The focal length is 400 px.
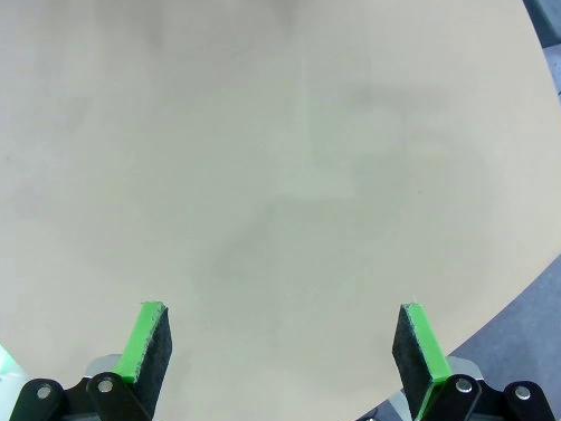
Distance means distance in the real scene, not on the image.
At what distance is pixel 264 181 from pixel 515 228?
10.78 inches

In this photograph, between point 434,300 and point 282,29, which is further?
point 434,300

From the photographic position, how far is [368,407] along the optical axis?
388mm

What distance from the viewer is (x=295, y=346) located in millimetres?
347

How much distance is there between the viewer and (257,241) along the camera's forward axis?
0.316 m

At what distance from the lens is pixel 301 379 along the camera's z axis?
358 mm

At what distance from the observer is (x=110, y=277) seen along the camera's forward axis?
29.5cm

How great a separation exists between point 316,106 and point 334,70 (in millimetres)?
32

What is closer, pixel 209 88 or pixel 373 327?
pixel 209 88

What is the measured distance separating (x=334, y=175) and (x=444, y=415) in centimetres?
25.2

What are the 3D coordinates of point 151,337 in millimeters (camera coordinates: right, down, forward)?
(-36, 36, 106)

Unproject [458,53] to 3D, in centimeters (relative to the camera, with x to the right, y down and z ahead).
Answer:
(15.8, -14.1, 31.6)

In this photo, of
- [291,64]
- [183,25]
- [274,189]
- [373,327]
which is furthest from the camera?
[373,327]

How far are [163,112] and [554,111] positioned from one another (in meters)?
0.390

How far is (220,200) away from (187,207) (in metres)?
0.026

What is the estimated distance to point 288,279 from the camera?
0.330 m

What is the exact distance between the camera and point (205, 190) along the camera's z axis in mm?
297

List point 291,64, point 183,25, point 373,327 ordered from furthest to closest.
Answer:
point 373,327 → point 291,64 → point 183,25

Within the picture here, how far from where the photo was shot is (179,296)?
31.2 cm

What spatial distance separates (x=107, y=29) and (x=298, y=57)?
14.4 centimetres

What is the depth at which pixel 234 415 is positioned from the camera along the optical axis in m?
0.352

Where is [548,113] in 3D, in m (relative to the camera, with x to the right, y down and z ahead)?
(0.284, -0.104, 0.354)

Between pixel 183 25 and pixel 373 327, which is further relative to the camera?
pixel 373 327
